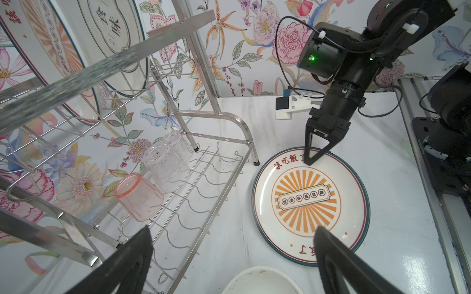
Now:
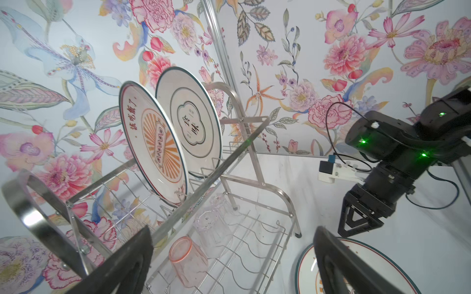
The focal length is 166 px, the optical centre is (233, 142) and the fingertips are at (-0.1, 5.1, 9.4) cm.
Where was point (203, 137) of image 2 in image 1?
[128, 39]
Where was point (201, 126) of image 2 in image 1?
[122, 19]
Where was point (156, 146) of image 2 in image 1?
[53, 43]
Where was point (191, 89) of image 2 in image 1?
out of view
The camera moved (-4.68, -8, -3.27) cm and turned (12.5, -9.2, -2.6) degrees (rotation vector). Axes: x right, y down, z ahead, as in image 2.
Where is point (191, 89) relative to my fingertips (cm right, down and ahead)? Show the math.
Same point in image 1: out of view, so can't triangulate
Depth ≈ 28.6 cm
Right of the camera ≈ -7.2 cm
Down from the camera ≈ -8.7 cm
Offset = (right, down, depth) − fingertips = (-7.2, -8.7, 28.6) − (-0.1, 5.1, 9.4) = (-7.1, -13.8, 19.2) cm
Between the fingers? no
